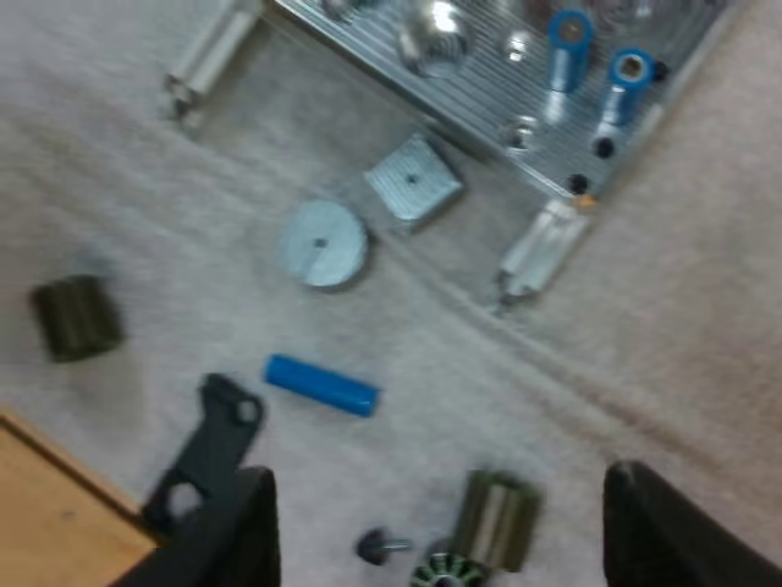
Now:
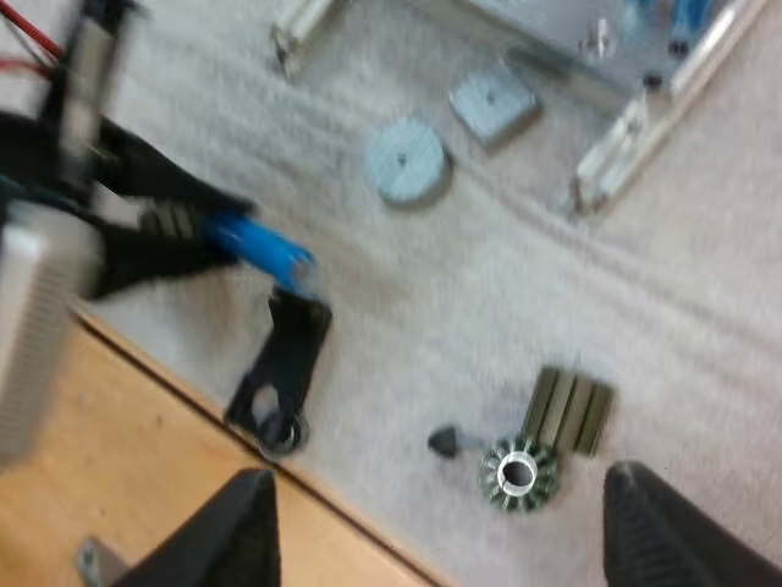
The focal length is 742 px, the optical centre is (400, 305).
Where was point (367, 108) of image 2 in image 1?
[280, 173]
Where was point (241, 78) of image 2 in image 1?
[136, 131]
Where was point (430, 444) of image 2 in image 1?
[357, 549]
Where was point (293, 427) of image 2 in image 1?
hidden
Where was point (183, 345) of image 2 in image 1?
[88, 434]
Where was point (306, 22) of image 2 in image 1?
[207, 74]
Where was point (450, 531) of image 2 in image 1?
out of view
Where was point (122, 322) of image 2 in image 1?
[18, 407]
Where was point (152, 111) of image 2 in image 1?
[35, 165]
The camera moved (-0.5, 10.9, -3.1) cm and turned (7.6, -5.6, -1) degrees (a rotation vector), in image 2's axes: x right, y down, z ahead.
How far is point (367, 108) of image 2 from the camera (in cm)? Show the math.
Match in image 1: (280, 173)
Lens distortion: small
Without the rotation = (280, 173) rotated by (-7.6, 5.6, 1) degrees = (356, 272)
Parallax in y = 272 - 108 = 164 px
Pixels from centre = 272 - 305 = -33 px
Depth = (focal length * move down - pixels from centre * move ahead) / parallax = (742 * 10.9 - (-33) * (-3.1)) / 164 = (8087.8 - 102.3) / 164 = 7985.5 / 164 = 48.7 cm
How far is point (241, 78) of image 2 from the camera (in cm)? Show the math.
Match in image 1: (136, 131)
Lens distortion: small
Without the rotation = (136, 131) rotated by (-7.6, 5.6, 1) degrees = (222, 232)
Parallax in y = 232 - 78 = 154 px
Pixels from centre = 232 - 305 = -73 px
Depth = (focal length * move down - pixels from centre * move ahead) / parallax = (742 * 10.9 - (-73) * (-3.1)) / 154 = (8087.8 - 226.3) / 154 = 7861.5 / 154 = 51.0 cm
